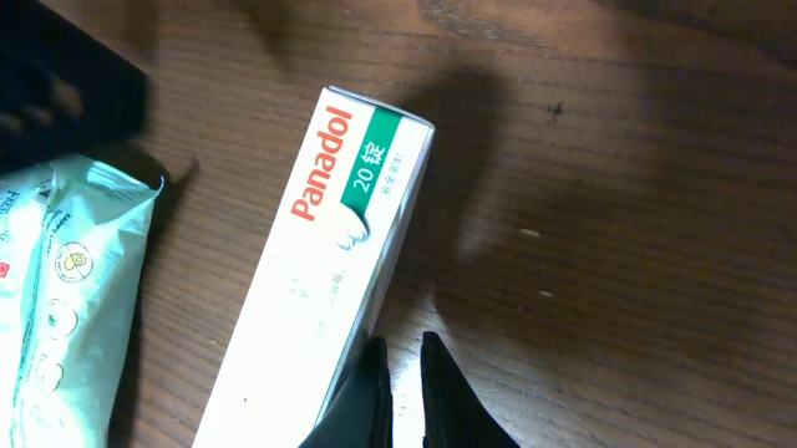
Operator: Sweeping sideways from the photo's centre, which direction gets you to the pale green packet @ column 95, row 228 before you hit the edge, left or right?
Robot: left
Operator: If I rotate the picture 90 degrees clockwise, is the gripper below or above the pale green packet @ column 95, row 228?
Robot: below
